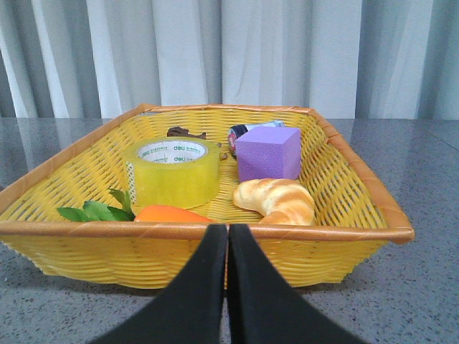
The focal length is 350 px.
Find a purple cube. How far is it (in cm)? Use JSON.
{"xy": [268, 150], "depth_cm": 39.4}
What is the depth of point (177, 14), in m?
0.641
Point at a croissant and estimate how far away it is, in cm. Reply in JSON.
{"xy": [282, 201], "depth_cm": 30.9}
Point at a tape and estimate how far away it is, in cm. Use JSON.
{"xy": [171, 171], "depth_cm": 35.4}
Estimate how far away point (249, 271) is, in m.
0.083
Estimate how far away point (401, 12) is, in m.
0.617
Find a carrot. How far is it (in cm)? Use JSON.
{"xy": [153, 213], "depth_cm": 27.7}
